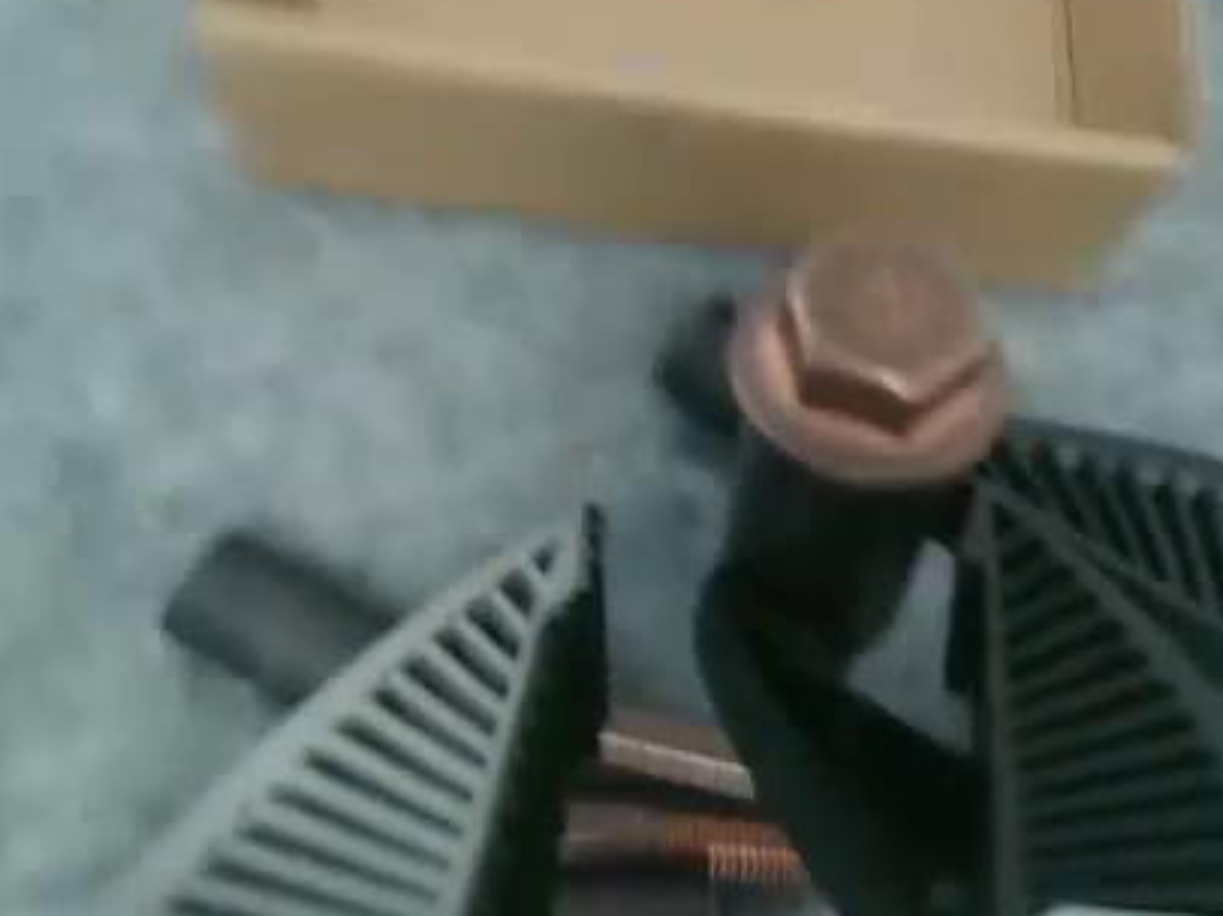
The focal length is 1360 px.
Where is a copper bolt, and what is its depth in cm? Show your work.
Position in the image: (866, 372)
Edges: (733, 360), (998, 360)
Size in pixels = 998 - 733 = 265 px
Physical size ≈ 2.2 cm
Distance = focal length · physical size / size in pixels = 1360 · 2.2 / 265 = 11.3 cm
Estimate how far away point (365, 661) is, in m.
0.106
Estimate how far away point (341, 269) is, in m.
0.211
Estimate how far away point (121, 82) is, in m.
0.220
